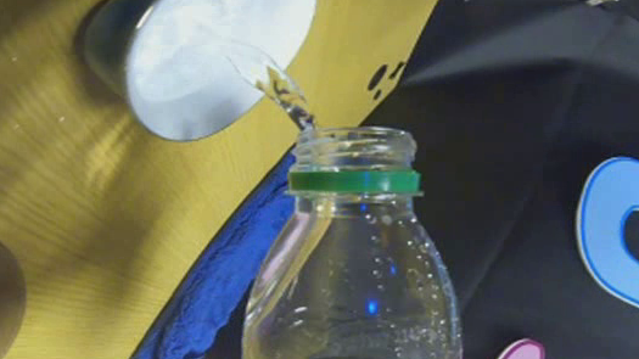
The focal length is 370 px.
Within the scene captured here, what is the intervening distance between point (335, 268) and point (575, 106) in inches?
25.01

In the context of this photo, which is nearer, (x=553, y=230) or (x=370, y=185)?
(x=370, y=185)

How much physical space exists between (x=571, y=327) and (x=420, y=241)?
44.2cm

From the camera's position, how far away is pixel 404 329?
0.083 m

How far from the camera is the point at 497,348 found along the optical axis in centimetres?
36.7

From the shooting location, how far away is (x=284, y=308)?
0.295ft

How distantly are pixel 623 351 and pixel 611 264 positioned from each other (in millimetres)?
146

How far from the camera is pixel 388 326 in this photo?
8.2cm

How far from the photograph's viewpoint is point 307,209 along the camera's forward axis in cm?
9.9

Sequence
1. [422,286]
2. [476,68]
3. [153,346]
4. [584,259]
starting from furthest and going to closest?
1. [476,68]
2. [584,259]
3. [153,346]
4. [422,286]

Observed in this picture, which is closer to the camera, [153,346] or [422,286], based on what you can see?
[422,286]

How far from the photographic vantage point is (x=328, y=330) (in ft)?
0.275

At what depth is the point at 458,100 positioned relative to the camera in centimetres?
59.3

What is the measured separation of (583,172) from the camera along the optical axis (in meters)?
0.488

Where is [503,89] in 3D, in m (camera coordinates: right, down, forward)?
(0.304, -0.201, 0.563)

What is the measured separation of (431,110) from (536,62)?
23.2 cm

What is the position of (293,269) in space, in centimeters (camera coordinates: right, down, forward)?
(-0.7, 2.6, 9.4)
